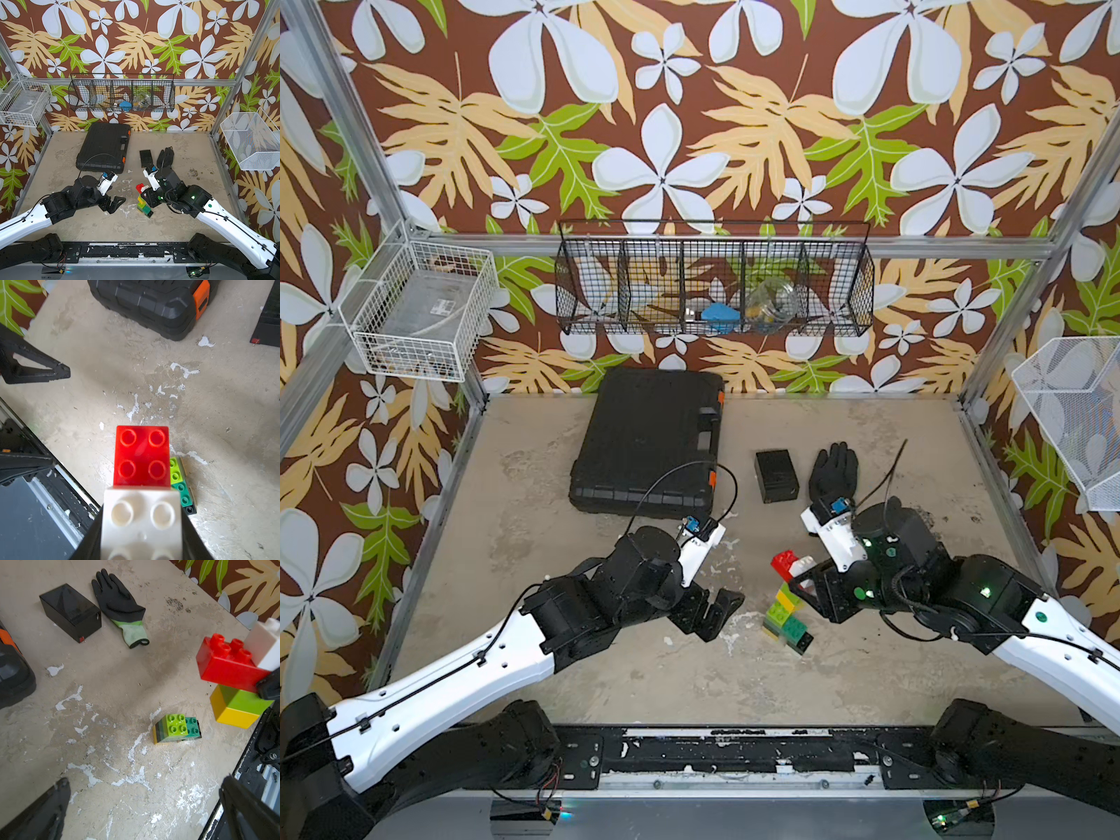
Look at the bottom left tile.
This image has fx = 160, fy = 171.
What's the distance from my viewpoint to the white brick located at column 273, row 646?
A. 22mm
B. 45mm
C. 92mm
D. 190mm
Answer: C. 92mm
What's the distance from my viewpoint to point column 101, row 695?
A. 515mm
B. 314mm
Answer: B. 314mm
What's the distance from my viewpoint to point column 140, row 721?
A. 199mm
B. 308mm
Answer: B. 308mm
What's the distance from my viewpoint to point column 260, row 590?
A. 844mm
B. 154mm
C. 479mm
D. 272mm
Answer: C. 479mm
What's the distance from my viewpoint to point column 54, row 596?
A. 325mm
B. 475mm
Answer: A. 325mm
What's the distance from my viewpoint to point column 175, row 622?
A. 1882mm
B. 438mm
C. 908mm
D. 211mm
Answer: B. 438mm
